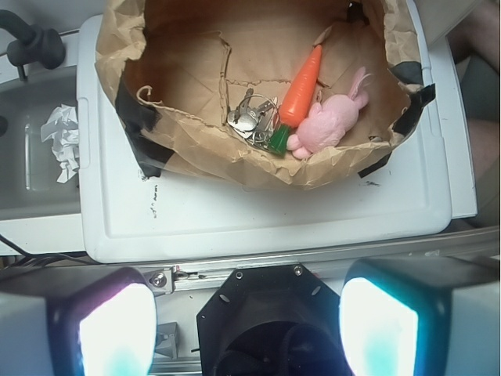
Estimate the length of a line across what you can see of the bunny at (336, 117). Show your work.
Actual span ~ 4.0 cm
Endpoints: (319, 103), (349, 129)
Apparent span = sqrt((349 - 319)**2 + (129 - 103)**2) = 40 px
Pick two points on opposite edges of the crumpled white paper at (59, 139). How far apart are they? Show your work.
Actual span ~ 9.6 cm
Endpoints: (59, 106), (59, 182)
Apparent span = 182 - 106 = 76 px
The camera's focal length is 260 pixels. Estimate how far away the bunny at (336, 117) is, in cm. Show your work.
Depth = focal length * actual span / apparent span = 260 * 4.0 / 40 = 26.0 cm
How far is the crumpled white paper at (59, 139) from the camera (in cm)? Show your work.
Depth = focal length * actual span / apparent span = 260 * 9.6 / 76 = 32.8 cm
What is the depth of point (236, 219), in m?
0.278
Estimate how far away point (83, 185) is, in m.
0.287
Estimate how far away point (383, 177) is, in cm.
27.6
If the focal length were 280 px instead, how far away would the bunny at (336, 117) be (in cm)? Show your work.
Depth = focal length * actual span / apparent span = 280 * 4.0 / 40 = 28.0 cm
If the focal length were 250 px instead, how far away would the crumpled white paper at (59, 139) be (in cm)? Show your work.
Depth = focal length * actual span / apparent span = 250 * 9.6 / 76 = 31.6 cm
